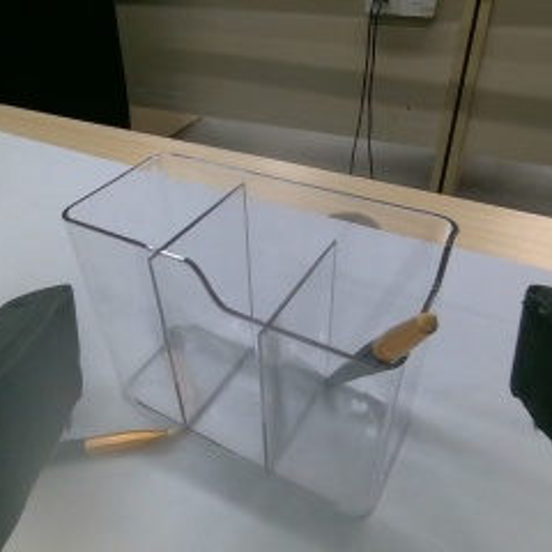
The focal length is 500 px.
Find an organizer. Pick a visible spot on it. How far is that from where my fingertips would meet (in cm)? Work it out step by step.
Where the fingertips would meet: at (289, 303), depth ~ 11.2 cm
Organizer: at (251, 272), depth ~ 22.9 cm
Forward = object depth - fingertip depth = 22.9 - 11.2 = 11.7 cm
Right of the fingertips ~ -0.8 cm
Down from the fingertips ~ -0.7 cm
Total distance = sqrt(forward**2 + right**2 + down**2) = sqrt(11.7**2 + (-0.8)**2 + (-0.7)**2) = 11.7 cm
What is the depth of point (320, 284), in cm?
19.2
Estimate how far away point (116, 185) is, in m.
0.20
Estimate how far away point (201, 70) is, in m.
1.62
